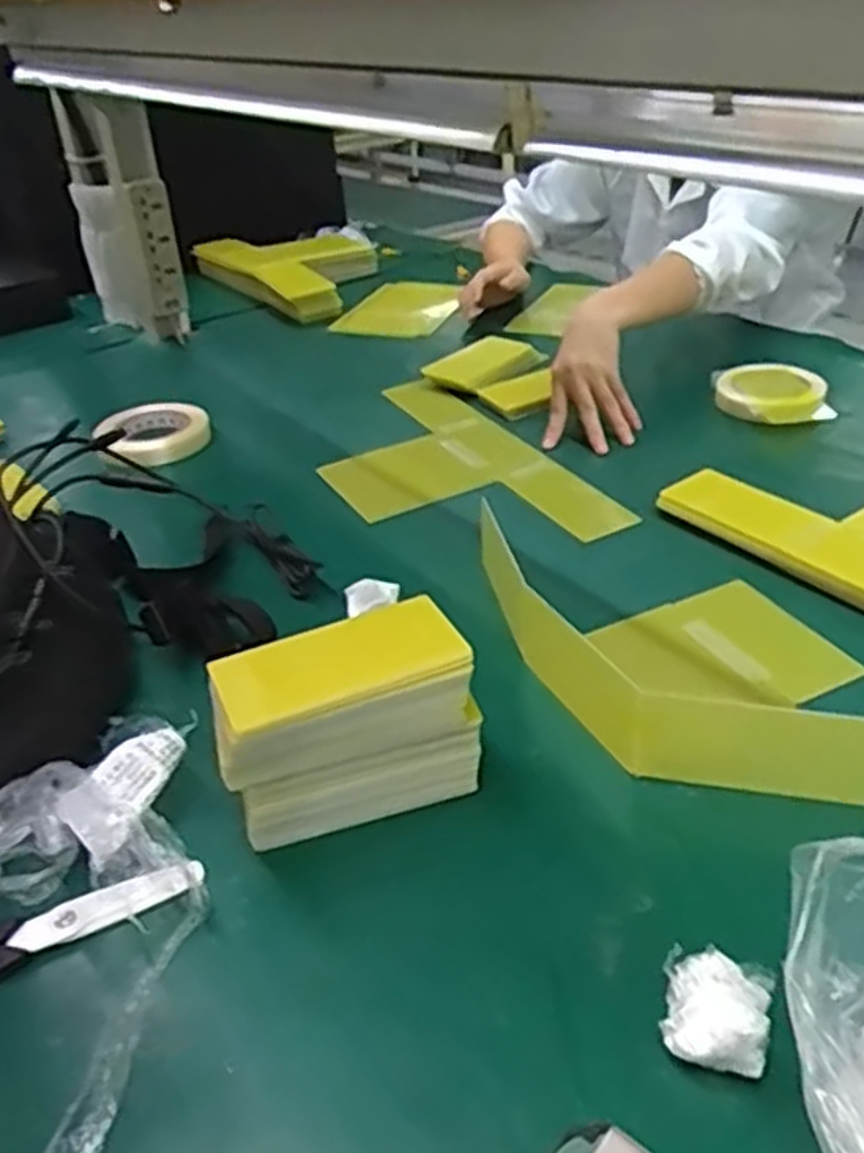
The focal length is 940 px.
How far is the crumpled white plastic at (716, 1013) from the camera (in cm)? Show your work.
Opposite edges: (713, 946), (714, 1071)
True span ≈ 6.0 cm
Span in the image = √((714 − 713)² + (1071 − 946)²) = 125 px
Distance = focal length × true span ÷ span in the image = 940 × 6.0 ÷ 125 = 45.1 cm
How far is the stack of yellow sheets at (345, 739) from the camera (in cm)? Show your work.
Opposite edges: (215, 744), (473, 671)
True span ≈ 16.6 cm
Span in the image = √((473 − 215)² + (744 − 671)²) = 268 px
Distance = focal length × true span ÷ span in the image = 940 × 16.6 ÷ 268 = 58.2 cm
